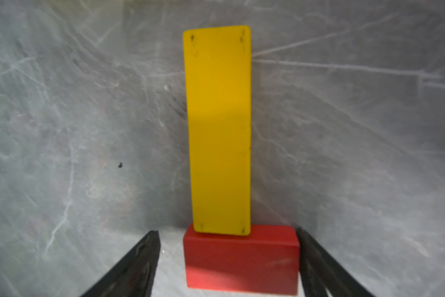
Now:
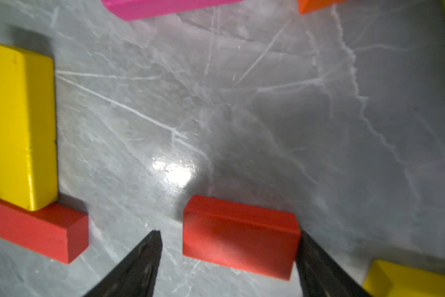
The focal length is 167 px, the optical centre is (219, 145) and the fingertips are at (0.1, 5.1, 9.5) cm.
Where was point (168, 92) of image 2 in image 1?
[411, 28]
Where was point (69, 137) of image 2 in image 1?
[266, 132]
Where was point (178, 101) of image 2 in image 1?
[427, 33]
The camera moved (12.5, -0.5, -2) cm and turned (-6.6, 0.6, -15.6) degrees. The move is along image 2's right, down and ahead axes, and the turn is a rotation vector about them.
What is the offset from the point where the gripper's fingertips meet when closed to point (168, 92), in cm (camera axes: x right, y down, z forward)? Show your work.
Match in image 1: (411, 28)
Lens distortion: small
With the camera's turn undone = (411, 28) rotated by (6.6, -0.6, 15.6) degrees = (449, 61)
Shift in x = 449 - 168 = 281 px
Pixels from centre = 449 - 219 = 230 px
Depth = (focal length × move right - pixels from centre × move ahead) / shift = (167 × 12.5 - 230 × (-2)) / 281 = (2087.5 - (-460)) / 281 = 2547.5 / 281 = 9.1 cm
Right of the camera ≈ -2.8 cm
Down from the camera ≈ -2.7 cm
From the fingertips = (right, down, depth) - fingertips = (-2.8, -2.7, 9.1) - (0.1, 5.1, 9.5) = (-2.9, -7.8, -0.4) cm
If I closed now, would that point be between the fingertips? no
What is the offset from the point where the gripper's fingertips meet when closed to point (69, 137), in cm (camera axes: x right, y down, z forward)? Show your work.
Match in image 1: (266, 132)
Lens distortion: small
With the camera's turn undone = (266, 132) rotated by (6.6, -0.6, 15.6) degrees = (269, 126)
Shift in x = 269 - 69 = 200 px
Pixels from centre = 269 - 219 = 50 px
Depth = (focal length × move right - pixels from centre × move ahead) / shift = (167 × 12.5 - 50 × (-2)) / 200 = (2087.5 - (-100)) / 200 = 2187.5 / 200 = 10.9 cm
Right of the camera = (x - centre x) × depth / focal length = (69 - 219) × 10.9 / 167 = -9.8 cm
Down from the camera = (y - centre y) × depth / focal length = (137 - 145) × 10.9 / 167 = -0.5 cm
From the fingertips = (right, down, depth) - fingertips = (-9.8, -0.5, 10.9) - (0.1, 5.1, 9.5) = (-9.9, -5.6, 1.4) cm
If I closed now, would that point be between the fingertips? no
